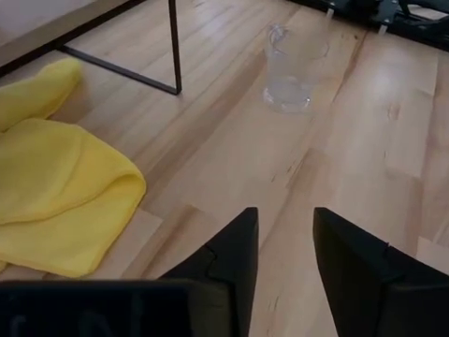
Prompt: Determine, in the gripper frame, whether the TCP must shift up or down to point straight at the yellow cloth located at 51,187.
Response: Down.

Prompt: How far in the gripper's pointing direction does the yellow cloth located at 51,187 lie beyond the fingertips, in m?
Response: Approx. 0.147 metres.

